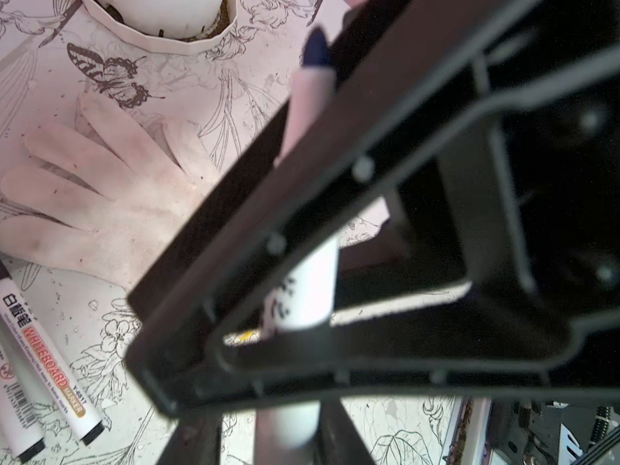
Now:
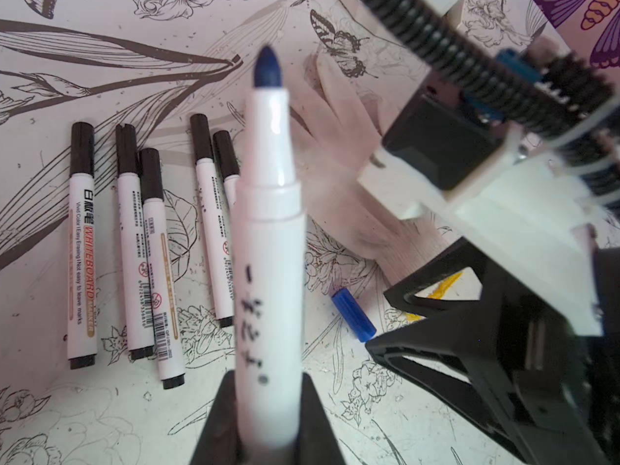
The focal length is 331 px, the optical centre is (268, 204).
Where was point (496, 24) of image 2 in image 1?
[278, 2]
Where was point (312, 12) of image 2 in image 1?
[70, 45]
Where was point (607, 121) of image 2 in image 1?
moved
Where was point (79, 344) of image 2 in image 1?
out of view
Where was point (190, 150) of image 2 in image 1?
out of view
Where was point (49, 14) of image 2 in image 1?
out of view
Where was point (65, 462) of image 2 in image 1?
out of view
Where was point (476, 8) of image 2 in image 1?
out of view
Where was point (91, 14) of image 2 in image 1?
out of view
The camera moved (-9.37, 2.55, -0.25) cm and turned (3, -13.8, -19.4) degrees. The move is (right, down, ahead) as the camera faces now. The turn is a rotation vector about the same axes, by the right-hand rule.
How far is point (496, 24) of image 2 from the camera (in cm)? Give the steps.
In image 1: (278, 2)
Lens distortion: small, but non-square pixels can throw off triangulation
Estimated depth ≈ 41.0 cm
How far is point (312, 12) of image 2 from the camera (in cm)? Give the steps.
In image 1: (70, 45)
Lens distortion: small, but non-square pixels can throw off triangulation
Estimated depth ≈ 32.3 cm
